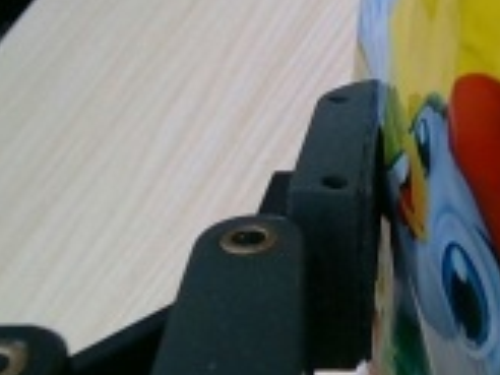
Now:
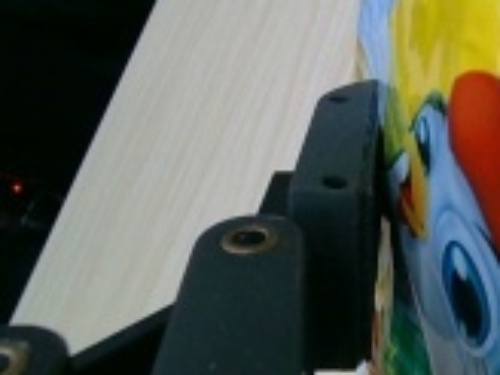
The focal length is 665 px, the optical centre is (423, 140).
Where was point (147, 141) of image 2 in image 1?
[26, 110]
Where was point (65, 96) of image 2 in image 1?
out of view
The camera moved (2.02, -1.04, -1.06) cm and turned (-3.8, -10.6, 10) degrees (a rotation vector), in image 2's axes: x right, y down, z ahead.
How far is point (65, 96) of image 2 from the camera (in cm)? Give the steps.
Same point in image 1: out of view, so can't triangulate
Depth ≈ 163.6 cm
